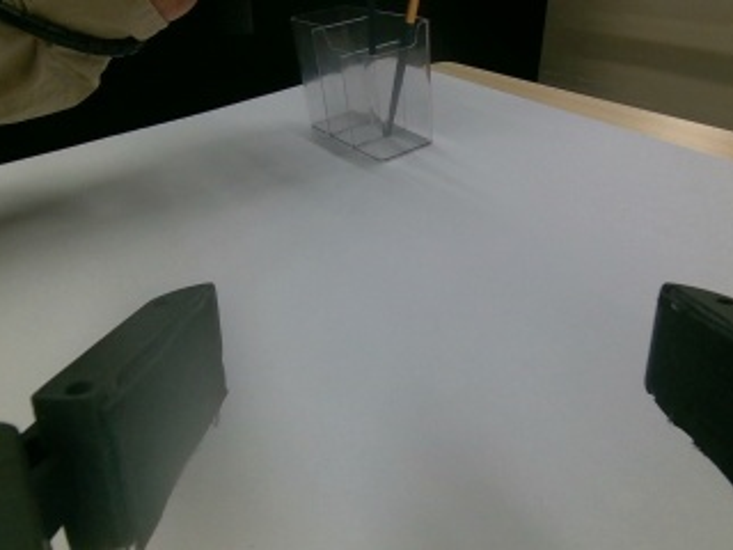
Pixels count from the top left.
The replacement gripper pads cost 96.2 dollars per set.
Input: For point [644, 51] and point [310, 301], how much farther from the camera is the first?
Output: 96.9cm.
Input: Could you work out the distance between the tan sleeve @ [19, 53] and the holder @ [365, 88]?
Output: 24.0cm.
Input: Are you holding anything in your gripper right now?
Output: No, my gripper is open and there is nothing between its fingers.
Input: Is distance camera to the holder @ [365, 88] smaller than 80cm? Reply YES or NO.
Output: YES.
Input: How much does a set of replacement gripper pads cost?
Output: A set of replacement gripper pads costs 96.2 dollars.
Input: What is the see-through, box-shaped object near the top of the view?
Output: A clear plastic pen holder
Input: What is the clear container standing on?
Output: It is standing on a white surface on top of the table.
